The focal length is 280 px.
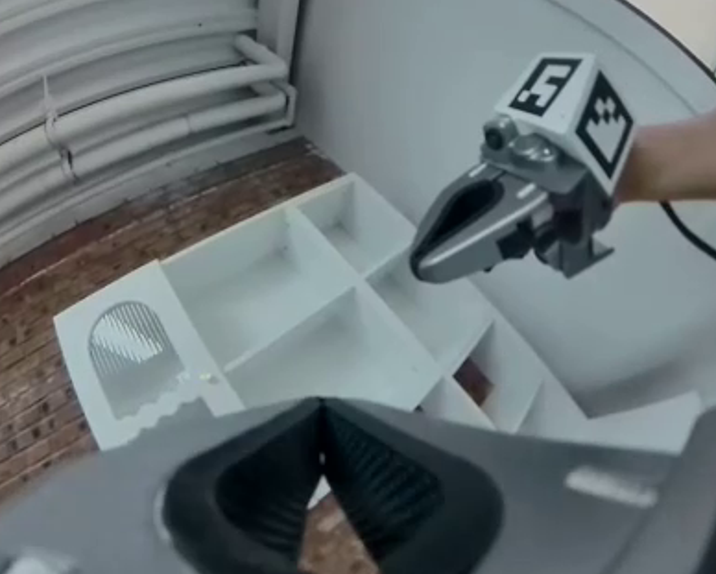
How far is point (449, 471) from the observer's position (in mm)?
70

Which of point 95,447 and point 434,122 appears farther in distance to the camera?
point 434,122

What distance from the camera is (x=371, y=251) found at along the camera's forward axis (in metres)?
1.038

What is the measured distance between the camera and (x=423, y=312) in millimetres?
1007

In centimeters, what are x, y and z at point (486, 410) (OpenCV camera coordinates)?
(44.9, 42.4, 91.8)

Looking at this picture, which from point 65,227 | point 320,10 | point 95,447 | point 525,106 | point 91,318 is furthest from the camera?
point 320,10

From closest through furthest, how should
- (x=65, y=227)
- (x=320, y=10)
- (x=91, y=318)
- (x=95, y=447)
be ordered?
(x=91, y=318)
(x=95, y=447)
(x=65, y=227)
(x=320, y=10)

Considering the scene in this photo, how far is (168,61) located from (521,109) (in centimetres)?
148.9

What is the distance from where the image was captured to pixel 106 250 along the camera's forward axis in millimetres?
810

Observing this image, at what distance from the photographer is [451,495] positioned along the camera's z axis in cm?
6.2

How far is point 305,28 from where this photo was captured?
1034 millimetres

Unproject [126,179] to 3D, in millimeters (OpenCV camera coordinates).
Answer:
(-922, -430, 831)

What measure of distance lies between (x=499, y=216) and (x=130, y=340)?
2.246 ft

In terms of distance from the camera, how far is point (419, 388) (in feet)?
2.268

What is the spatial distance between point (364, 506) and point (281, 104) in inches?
55.74

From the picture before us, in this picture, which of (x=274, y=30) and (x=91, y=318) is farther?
(x=274, y=30)

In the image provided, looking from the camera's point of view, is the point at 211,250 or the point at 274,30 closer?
the point at 211,250

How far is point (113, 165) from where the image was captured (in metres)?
0.807

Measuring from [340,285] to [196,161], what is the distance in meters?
1.014

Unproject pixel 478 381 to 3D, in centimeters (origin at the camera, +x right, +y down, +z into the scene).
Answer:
(43.7, 33.6, 97.5)

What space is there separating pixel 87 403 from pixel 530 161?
30.52 inches

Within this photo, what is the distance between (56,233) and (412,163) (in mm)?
1572

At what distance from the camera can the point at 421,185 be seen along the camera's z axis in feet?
3.732
